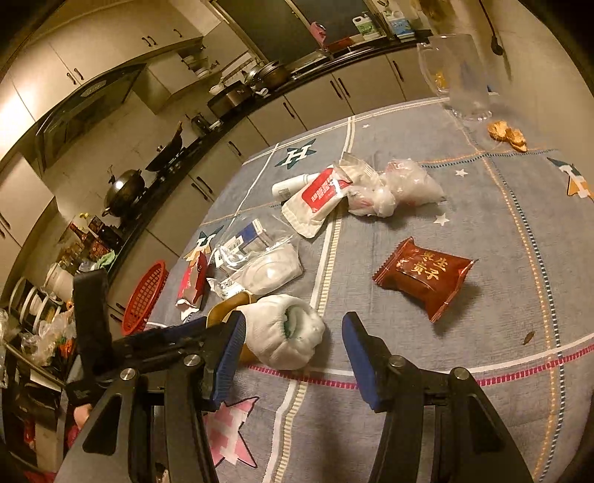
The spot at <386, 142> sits 31 centimeters from the camera.
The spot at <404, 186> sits 18 centimeters from the camera.
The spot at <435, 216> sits 19 centimeters from the camera.
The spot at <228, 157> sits 133 centimeters from the camera.
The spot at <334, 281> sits 21 centimeters from the camera.
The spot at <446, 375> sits 6 centimeters from the camera.
